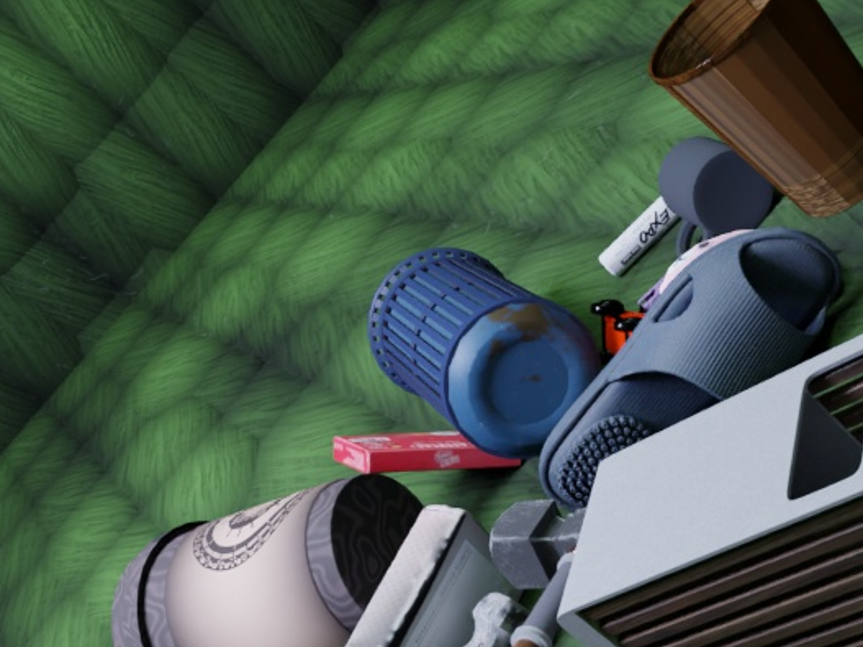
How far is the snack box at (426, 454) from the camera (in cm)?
123.8
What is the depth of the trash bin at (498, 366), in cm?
125.3
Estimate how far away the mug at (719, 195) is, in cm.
124.0
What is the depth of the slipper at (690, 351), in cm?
102.3
